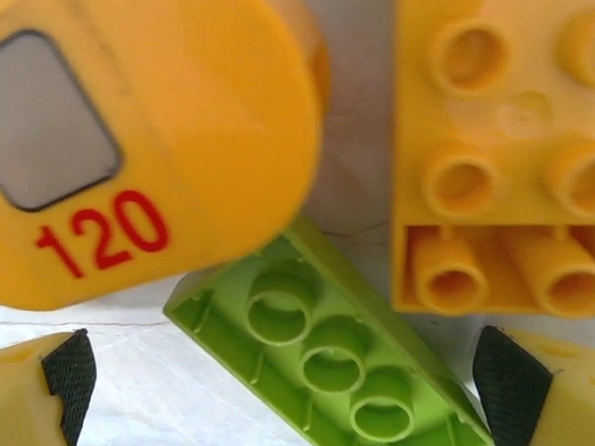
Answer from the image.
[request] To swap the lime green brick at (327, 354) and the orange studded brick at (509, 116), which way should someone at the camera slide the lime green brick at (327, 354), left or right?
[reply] Right.
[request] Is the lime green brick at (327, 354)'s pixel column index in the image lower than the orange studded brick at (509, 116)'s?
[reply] Yes.
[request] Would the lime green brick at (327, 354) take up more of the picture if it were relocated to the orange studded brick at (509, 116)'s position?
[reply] Yes.
